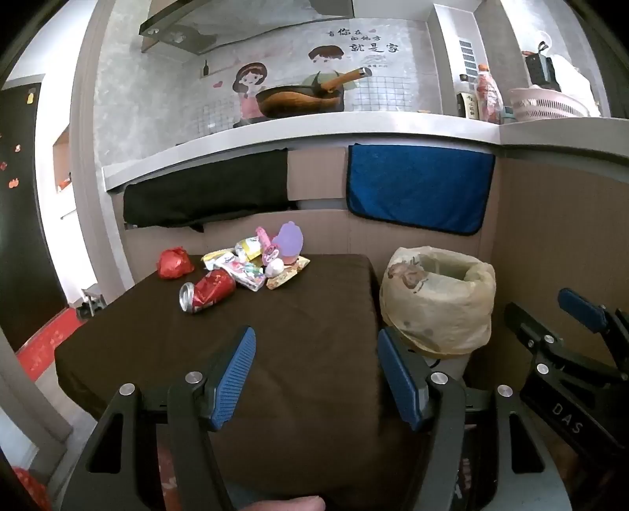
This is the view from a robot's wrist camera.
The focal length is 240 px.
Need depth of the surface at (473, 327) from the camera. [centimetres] It's 35.7 cm away.
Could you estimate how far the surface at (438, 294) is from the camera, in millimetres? Around 363 mm.
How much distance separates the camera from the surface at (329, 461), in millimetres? 165 mm from the camera.
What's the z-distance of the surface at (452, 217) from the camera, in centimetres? Its depth is about 52.6 cm.
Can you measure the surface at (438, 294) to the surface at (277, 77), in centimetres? They're about 117.6 cm apart.
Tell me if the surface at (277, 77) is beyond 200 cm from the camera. No
